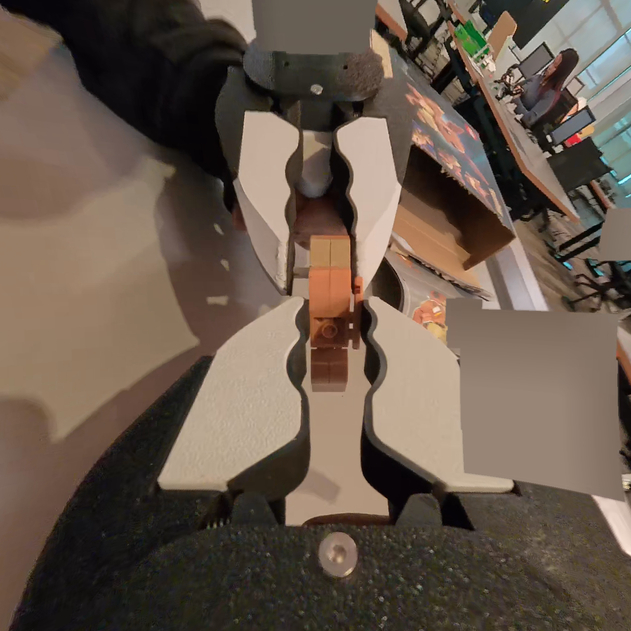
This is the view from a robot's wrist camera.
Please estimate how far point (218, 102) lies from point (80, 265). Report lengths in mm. 121 millimetres.
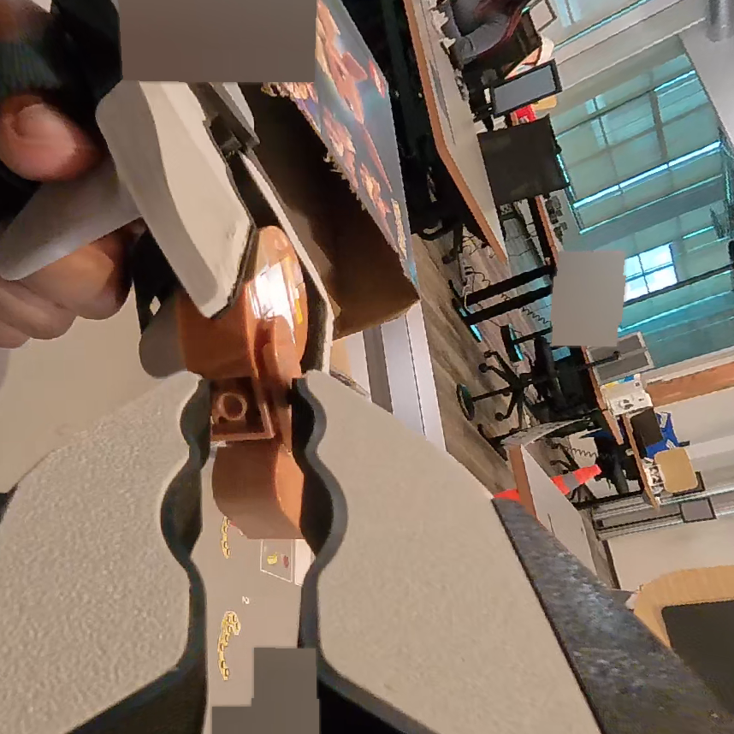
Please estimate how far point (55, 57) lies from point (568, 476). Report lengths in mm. 3583 millimetres.
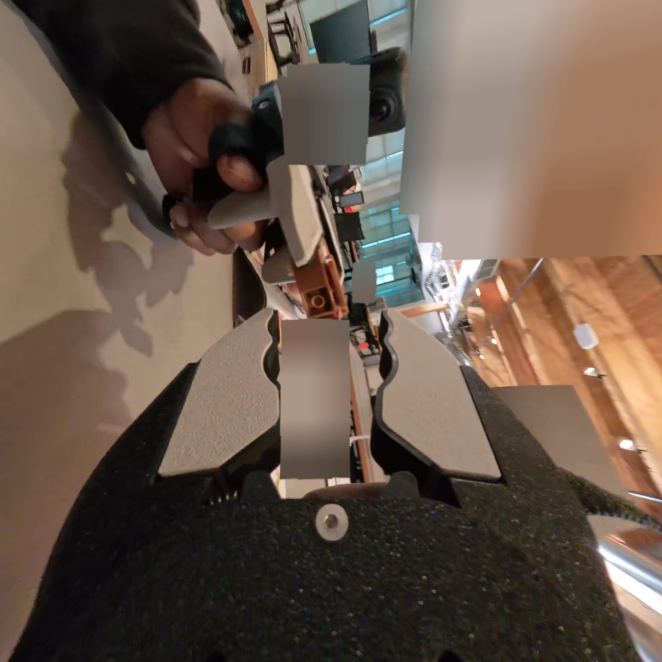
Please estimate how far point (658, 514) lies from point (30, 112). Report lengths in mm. 5051 millimetres.
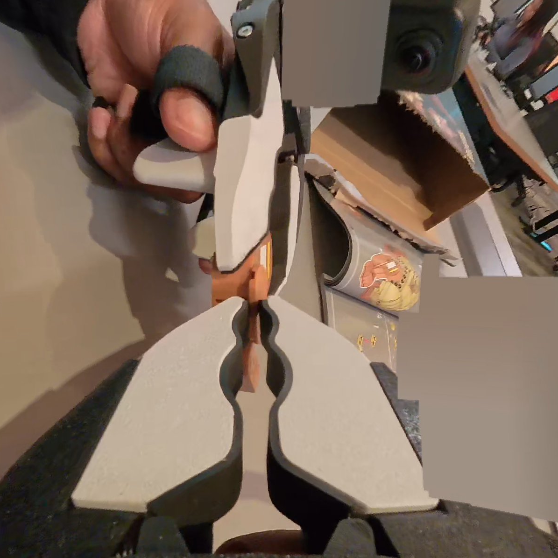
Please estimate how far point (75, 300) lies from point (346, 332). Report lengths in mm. 191 millimetres.
